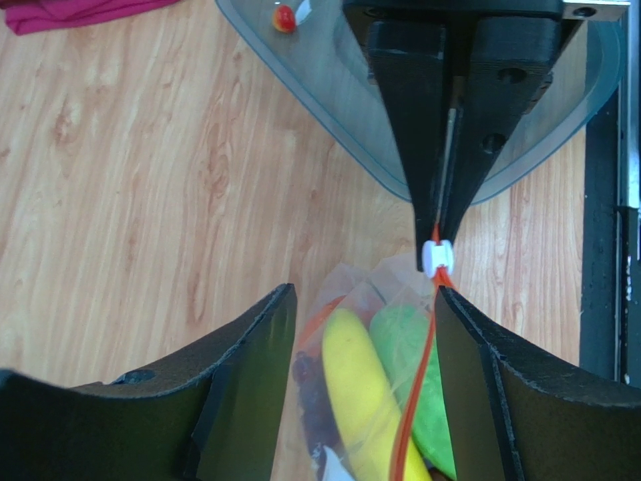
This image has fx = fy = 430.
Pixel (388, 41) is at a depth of 12 cm.
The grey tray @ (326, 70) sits 46 cm from the camera.
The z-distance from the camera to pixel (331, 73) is 46 cm.
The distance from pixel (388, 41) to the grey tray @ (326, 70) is 37 cm.
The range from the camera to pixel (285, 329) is 13 cm.
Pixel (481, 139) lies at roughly 15 cm from the camera.
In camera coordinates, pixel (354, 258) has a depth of 42 cm.
